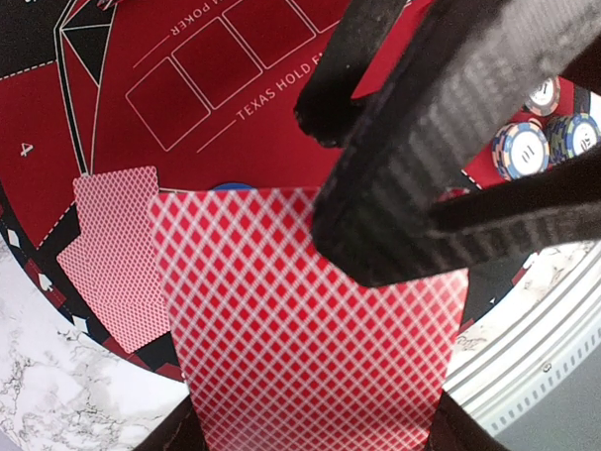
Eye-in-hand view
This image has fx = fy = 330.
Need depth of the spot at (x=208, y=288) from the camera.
Looking through the camera, the spot at (x=208, y=288) is about 2.5 inches away.
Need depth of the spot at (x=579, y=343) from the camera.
Looking through the camera, the spot at (x=579, y=343) is about 9.4 inches away.
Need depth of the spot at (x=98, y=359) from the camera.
Looking through the camera, the spot at (x=98, y=359) is about 8.6 inches away.
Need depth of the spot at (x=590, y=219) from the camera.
Looking through the camera, the spot at (x=590, y=219) is about 1.4 inches away.
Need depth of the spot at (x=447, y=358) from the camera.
Looking through the camera, the spot at (x=447, y=358) is about 2.6 inches away.
